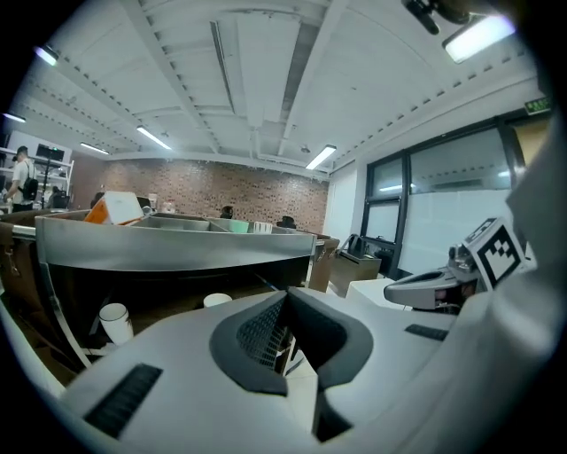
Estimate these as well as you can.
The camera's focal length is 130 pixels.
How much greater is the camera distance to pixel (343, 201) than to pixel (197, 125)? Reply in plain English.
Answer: 1.32 m, approximately.
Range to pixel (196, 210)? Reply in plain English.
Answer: Somewhere near 3.16 m.
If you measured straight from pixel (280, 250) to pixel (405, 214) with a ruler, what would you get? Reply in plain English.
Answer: They're about 2.42 m apart.
